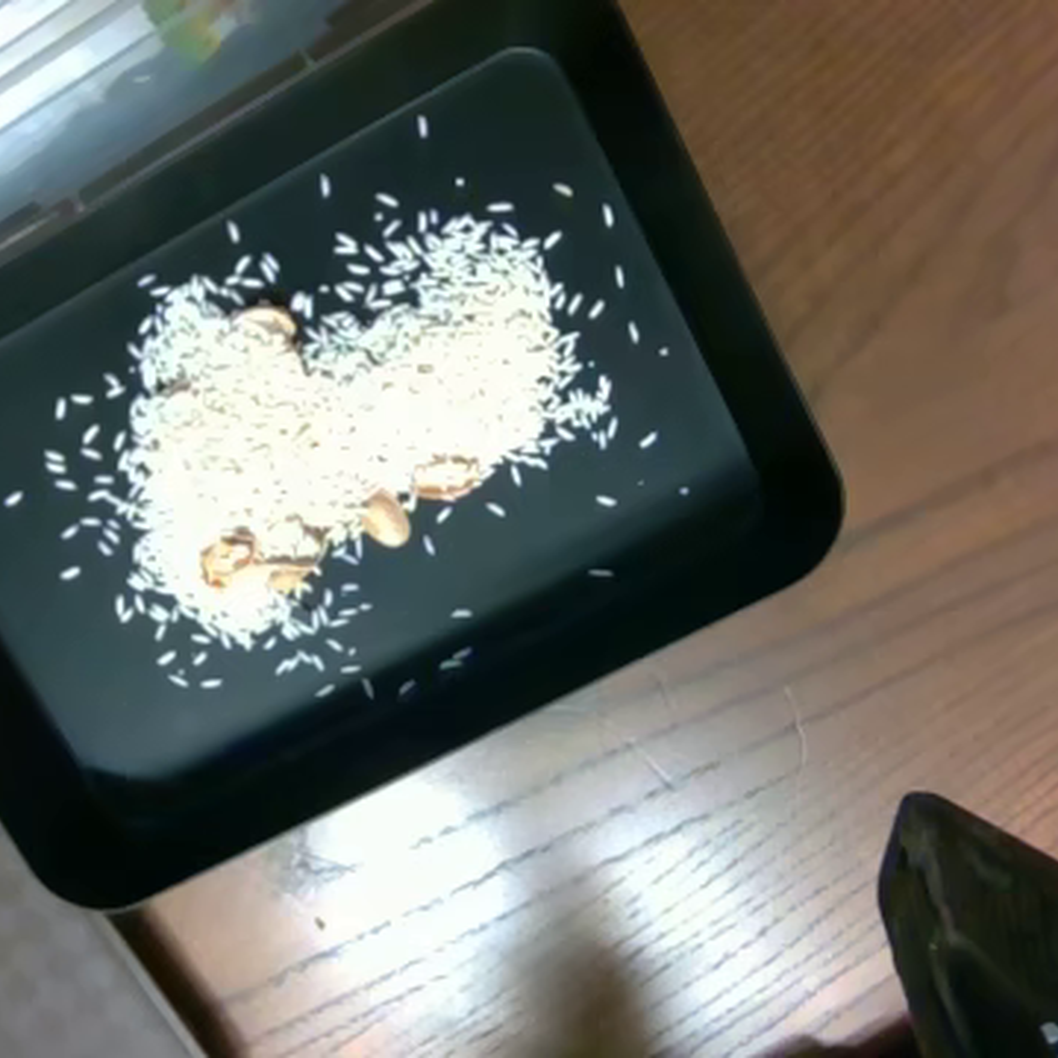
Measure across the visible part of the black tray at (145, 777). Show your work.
Real size: about 20.0 cm
Opposite edges: (166, 169), (449, 747)
Apparent size = sqrt((449 - 166)^2 + (747 - 169)^2) = 644 px
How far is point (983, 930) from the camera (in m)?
0.079
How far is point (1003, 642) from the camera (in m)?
0.314
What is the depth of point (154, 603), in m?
0.319
